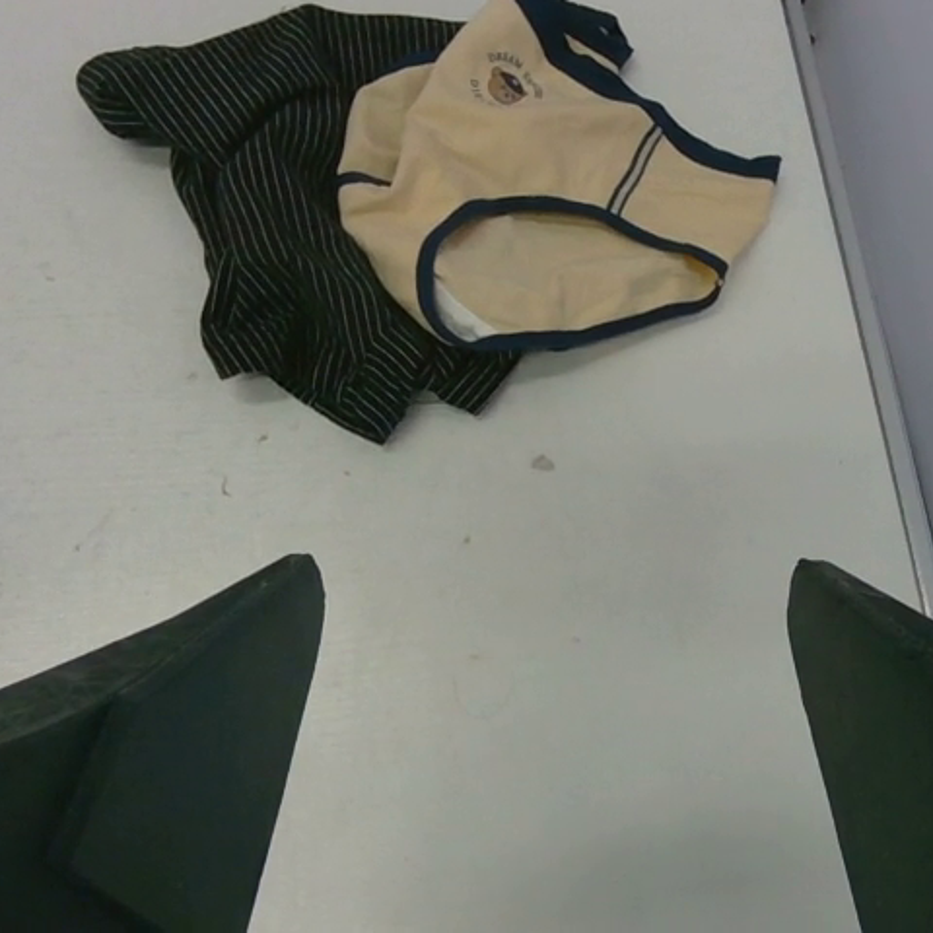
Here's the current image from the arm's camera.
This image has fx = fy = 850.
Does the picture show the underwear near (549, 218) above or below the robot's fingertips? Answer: Above
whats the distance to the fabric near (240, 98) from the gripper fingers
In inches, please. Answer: 14.0 in
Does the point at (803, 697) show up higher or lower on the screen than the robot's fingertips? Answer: Lower
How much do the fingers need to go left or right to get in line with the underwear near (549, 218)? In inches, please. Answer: Left by 0.3 in
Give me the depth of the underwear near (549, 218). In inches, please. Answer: 17.2 in
